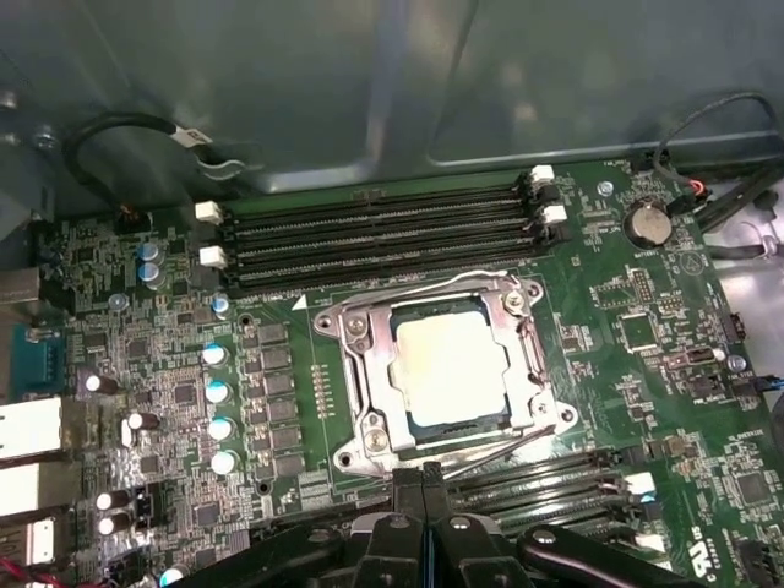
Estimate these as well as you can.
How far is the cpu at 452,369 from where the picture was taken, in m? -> 0.197 m or so.
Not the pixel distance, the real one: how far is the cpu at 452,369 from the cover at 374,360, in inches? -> Close to 1.3 in.
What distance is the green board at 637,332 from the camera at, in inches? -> It's about 8.7 in away.
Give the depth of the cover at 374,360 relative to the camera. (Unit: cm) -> The depth is 19.7 cm.
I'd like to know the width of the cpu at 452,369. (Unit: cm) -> Best guess: 4.9 cm.
